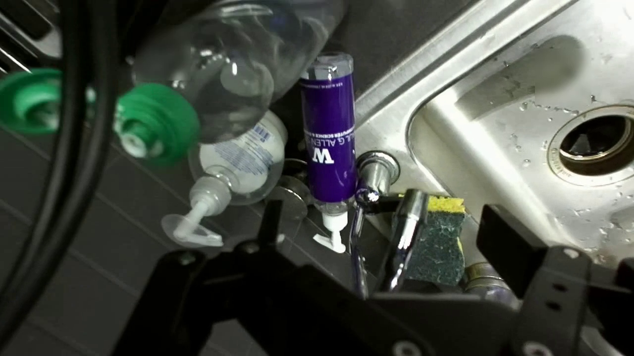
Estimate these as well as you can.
Input: If the sponge near (437, 260) were mistakenly moved to exactly where the purple bottle near (327, 77) is, would it shift to the left or right?
Output: left
Input: Which has less clearance from the photo's bottom edge, the small faucet near (377, 166) or the sponge near (437, 260)?
Output: the sponge
Input: Excluding the object nearer the left edge of the view, which one remains, the sponge near (437, 260) or the purple bottle near (327, 77)?
Output: the sponge
